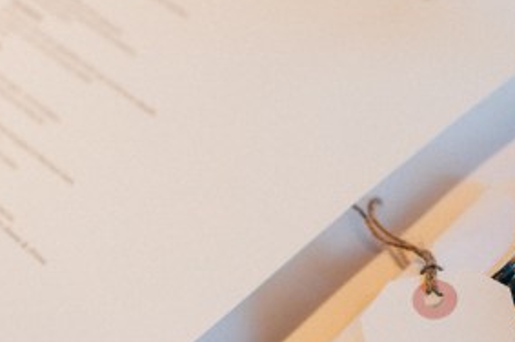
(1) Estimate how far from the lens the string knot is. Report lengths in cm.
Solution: 55.0 cm
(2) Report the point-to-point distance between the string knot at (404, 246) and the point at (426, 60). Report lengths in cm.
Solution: 9.9 cm
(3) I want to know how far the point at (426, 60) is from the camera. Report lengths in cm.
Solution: 60.3 cm
